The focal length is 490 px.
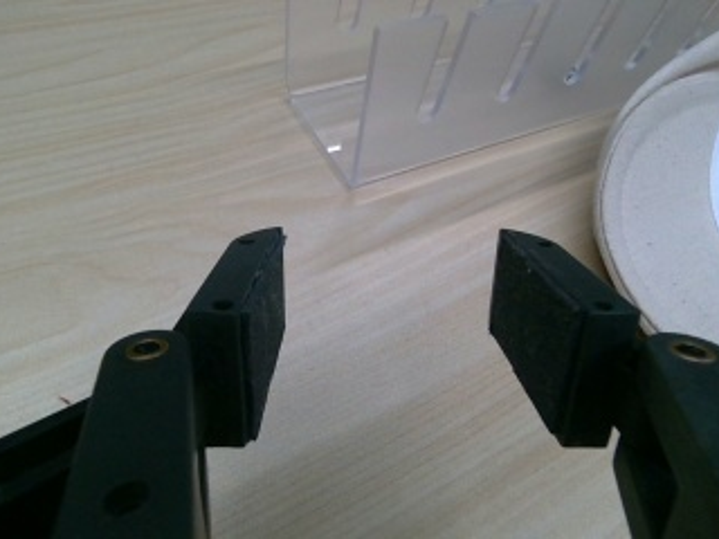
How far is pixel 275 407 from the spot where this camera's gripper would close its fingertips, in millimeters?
61

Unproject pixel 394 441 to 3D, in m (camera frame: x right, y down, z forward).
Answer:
(0.010, 0.050, 0.142)

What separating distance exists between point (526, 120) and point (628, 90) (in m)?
0.067

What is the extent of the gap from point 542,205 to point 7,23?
0.264 metres

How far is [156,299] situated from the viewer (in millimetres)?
158

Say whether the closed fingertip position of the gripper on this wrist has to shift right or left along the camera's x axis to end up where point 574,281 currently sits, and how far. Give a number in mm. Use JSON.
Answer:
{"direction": "right", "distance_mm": 28}

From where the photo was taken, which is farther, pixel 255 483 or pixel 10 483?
pixel 255 483

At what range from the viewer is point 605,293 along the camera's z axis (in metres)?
0.082

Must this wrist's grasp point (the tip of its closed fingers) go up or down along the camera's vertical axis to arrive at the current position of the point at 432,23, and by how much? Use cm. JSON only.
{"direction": "up", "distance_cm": 7.8}

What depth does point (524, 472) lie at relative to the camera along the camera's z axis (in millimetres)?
141

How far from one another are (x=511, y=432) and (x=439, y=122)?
115 millimetres

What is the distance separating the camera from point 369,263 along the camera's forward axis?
177 mm

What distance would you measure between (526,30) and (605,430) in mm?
144

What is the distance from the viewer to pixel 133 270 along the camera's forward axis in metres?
0.163

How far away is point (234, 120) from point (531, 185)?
0.132 metres

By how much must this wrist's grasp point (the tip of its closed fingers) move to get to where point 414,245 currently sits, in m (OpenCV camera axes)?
(0.011, -0.011, 0.074)

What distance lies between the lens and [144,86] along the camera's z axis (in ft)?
0.716

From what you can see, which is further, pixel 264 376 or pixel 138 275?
pixel 138 275

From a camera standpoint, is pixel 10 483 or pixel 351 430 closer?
pixel 10 483

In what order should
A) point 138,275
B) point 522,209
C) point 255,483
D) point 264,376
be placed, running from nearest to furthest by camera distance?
point 264,376 < point 255,483 < point 138,275 < point 522,209

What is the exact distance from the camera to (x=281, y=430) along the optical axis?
0.459 ft

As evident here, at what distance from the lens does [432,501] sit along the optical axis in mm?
134

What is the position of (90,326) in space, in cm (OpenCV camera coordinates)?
(-8.3, 1.8, 15.0)

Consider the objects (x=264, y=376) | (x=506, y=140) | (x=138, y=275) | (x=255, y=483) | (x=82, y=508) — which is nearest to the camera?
(x=82, y=508)

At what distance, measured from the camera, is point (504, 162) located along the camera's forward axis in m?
0.219

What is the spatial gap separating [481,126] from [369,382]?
12.1 cm

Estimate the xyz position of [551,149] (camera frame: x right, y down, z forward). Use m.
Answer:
(0.090, -0.056, 0.228)
